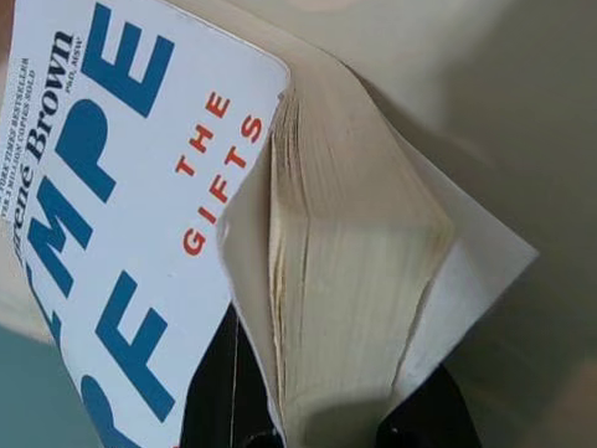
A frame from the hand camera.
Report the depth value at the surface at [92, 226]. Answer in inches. 5.5in
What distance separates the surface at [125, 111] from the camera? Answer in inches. 5.0in
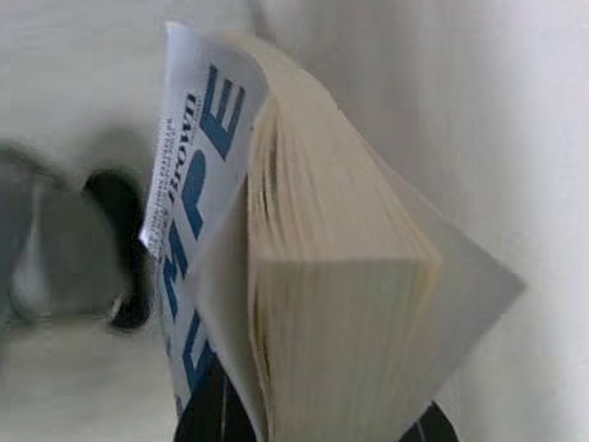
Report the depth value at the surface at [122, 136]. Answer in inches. 21.5in
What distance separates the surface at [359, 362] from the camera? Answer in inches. 2.4in
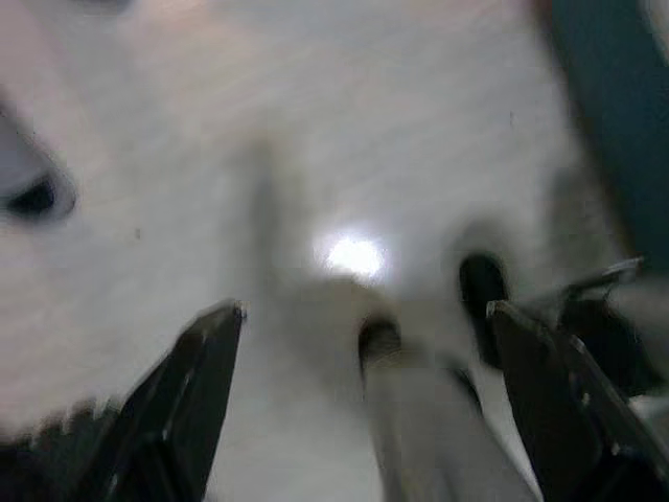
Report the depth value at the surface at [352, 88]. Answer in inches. 24.4in
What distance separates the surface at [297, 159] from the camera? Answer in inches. 24.2in
